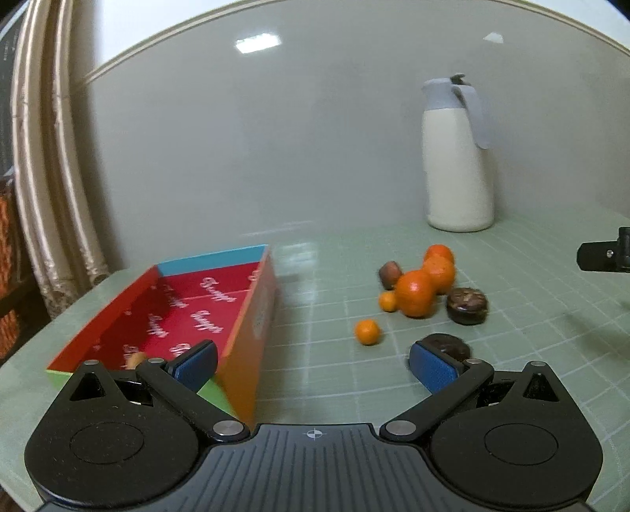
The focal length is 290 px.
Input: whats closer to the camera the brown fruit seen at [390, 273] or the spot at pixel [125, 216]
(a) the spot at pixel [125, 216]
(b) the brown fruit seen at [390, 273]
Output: (b) the brown fruit seen at [390, 273]
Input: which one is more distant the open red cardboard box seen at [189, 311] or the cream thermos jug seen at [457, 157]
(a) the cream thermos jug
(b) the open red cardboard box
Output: (a) the cream thermos jug
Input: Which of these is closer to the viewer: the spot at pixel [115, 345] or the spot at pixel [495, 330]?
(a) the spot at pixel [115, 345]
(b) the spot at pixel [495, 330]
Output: (b) the spot at pixel [495, 330]
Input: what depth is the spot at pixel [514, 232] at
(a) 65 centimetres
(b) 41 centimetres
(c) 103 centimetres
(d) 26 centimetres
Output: (b) 41 centimetres
